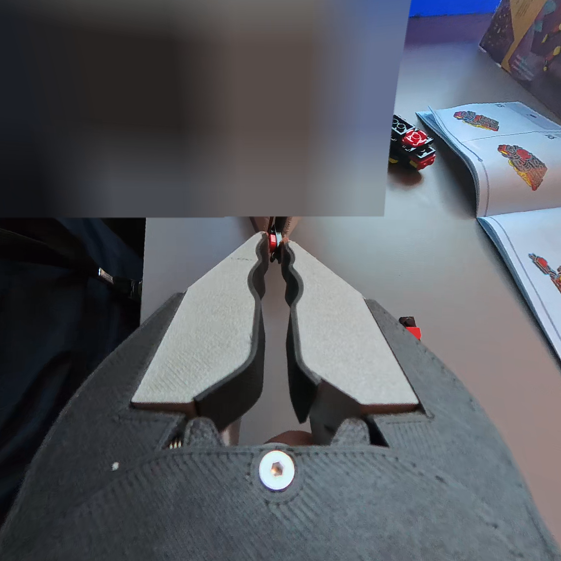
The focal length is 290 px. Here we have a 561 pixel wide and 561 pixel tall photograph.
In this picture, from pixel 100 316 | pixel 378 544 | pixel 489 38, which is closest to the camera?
pixel 378 544

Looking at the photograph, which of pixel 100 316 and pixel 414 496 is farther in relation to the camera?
pixel 100 316

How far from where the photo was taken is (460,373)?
0.173m

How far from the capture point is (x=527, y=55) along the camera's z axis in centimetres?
27.9

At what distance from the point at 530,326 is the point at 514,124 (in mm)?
178

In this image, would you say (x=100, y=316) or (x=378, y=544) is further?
(x=100, y=316)

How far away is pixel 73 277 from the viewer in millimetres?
211

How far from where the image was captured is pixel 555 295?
19.0 centimetres

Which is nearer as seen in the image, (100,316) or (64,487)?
(64,487)

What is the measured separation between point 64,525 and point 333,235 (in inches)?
7.79

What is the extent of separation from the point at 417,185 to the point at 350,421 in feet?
0.740

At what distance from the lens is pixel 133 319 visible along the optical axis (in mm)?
253

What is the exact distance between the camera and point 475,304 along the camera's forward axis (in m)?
0.191

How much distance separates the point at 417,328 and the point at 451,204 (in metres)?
0.112

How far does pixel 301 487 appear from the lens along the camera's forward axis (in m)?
0.050

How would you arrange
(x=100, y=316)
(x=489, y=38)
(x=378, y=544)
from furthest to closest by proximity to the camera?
(x=489, y=38), (x=100, y=316), (x=378, y=544)

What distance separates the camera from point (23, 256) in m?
0.183

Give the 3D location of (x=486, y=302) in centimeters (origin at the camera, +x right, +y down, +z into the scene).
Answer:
(13.2, 1.3, 19.1)

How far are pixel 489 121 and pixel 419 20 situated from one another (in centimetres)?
21.7

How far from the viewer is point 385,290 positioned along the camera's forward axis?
0.643 feet

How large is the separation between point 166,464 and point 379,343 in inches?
2.23

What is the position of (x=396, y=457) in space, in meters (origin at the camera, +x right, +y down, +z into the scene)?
(0.020, 0.031, 0.054)

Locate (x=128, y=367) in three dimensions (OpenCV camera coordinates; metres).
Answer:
(-0.037, 0.021, 0.072)
